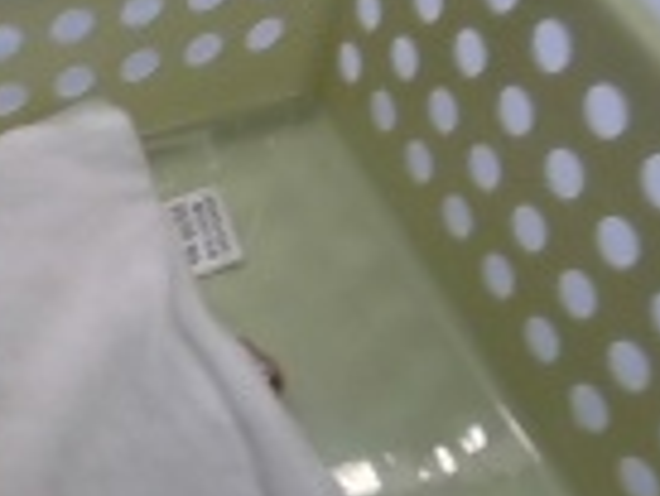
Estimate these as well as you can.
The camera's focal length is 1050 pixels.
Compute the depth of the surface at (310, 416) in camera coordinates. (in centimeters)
About 20.8 cm.
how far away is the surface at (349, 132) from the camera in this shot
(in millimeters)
244 mm from the camera.
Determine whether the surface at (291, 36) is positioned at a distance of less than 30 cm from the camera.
yes
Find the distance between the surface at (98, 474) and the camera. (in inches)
Close to 7.0 in.
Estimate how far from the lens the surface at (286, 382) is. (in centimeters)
About 21.0 cm from the camera.
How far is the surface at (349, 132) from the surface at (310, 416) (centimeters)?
Approximately 7.0 cm.
